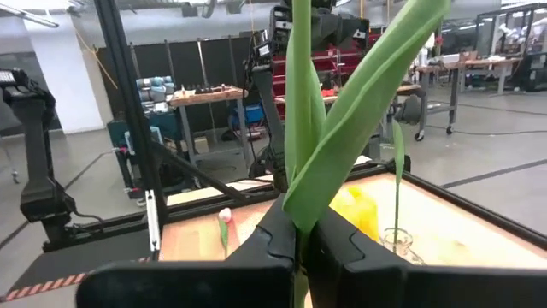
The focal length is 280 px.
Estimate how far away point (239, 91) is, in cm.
279.6
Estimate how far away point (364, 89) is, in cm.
7.2
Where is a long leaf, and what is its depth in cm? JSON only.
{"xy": [355, 114], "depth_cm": 7.2}
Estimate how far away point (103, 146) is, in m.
4.818
